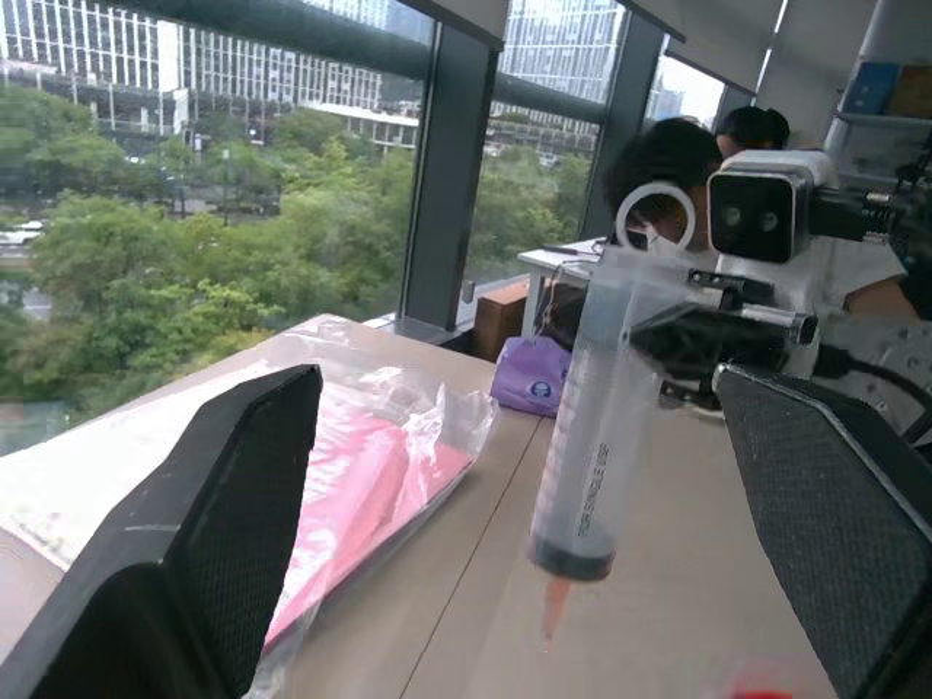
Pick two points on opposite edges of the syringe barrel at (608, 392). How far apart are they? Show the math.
True size ≈ 12.6 cm
Edges: (557, 574), (648, 257)
Apparent size = sqrt((648 - 557)^2 + (574 - 257)^2) = 330 px
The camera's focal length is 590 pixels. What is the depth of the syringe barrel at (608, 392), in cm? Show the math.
Depth = focal length * true size / apparent size = 590 * 12.6 / 330 = 22.5 cm
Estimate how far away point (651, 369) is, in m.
0.210
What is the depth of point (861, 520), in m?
0.066
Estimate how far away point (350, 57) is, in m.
1.105
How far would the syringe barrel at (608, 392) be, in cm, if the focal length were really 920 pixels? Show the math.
Depth = focal length * true size / apparent size = 920 * 12.6 / 330 = 35.1 cm
